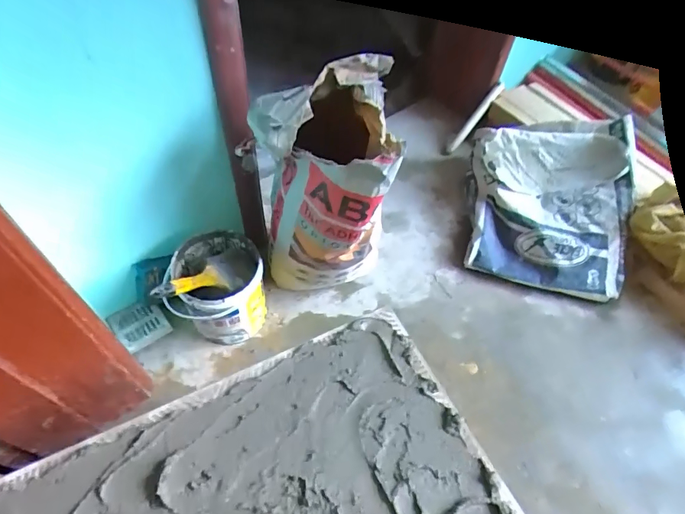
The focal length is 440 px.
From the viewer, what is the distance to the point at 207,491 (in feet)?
1.80

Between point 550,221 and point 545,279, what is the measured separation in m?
0.15

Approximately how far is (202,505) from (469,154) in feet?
3.33

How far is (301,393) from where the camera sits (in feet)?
2.02

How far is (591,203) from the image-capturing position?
1063mm

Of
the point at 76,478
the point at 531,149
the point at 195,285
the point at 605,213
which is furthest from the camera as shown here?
the point at 531,149

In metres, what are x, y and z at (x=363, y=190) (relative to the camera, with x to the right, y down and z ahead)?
(0.031, -0.100, 0.661)

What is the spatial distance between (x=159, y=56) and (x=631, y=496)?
1075mm

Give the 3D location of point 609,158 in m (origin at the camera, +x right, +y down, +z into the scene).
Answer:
(0.657, -0.241, 1.090)

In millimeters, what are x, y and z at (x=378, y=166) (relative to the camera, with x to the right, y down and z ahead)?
(50, -126, 615)

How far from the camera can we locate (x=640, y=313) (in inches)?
40.70

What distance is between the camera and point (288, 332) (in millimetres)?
1031

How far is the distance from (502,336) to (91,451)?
2.697 ft

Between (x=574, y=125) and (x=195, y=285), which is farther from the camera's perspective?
(x=574, y=125)

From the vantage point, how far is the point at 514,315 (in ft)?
3.41

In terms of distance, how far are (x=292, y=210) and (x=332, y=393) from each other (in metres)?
0.36

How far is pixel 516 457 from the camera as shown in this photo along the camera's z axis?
34.18 inches

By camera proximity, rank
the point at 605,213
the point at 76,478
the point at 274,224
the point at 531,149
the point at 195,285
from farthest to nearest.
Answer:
the point at 531,149
the point at 605,213
the point at 274,224
the point at 195,285
the point at 76,478

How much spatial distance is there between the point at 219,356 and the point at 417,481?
56.7 centimetres

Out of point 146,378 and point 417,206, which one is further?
point 417,206

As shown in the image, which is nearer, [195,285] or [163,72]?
[163,72]

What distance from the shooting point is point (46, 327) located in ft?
1.96

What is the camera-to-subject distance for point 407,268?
3.644ft
